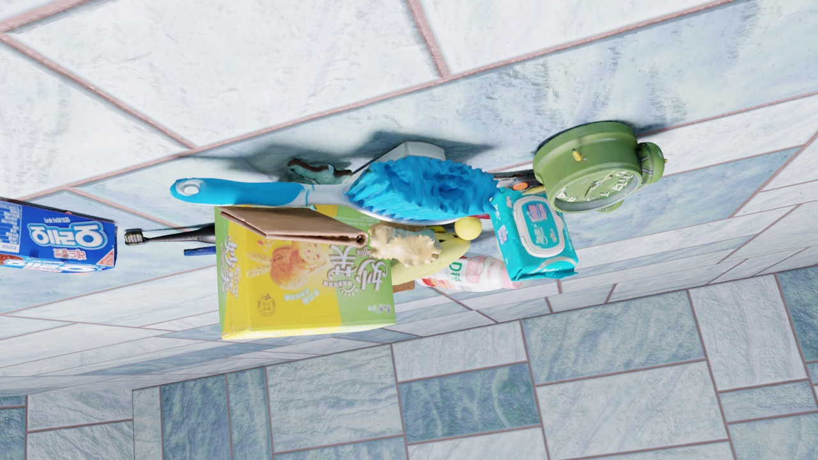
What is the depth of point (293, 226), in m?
0.56
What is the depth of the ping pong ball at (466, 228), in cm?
86.5
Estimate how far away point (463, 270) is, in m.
0.95
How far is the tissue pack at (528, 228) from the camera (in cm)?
78.0
